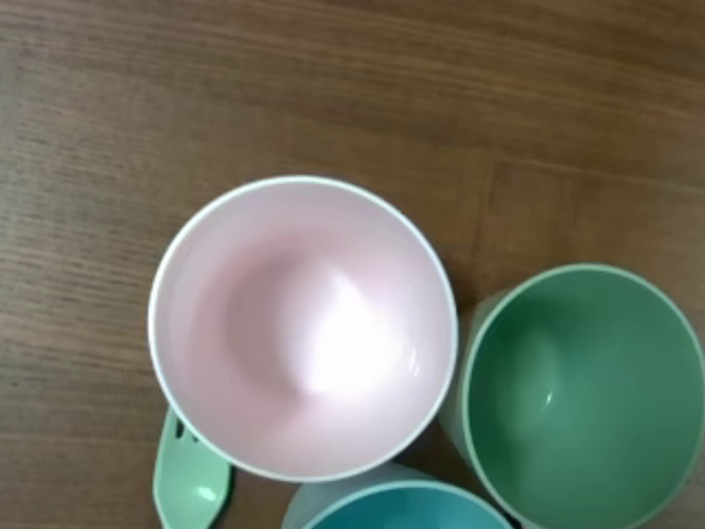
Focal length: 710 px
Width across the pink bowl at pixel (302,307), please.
7.5 cm.
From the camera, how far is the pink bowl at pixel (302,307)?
25.5 cm.
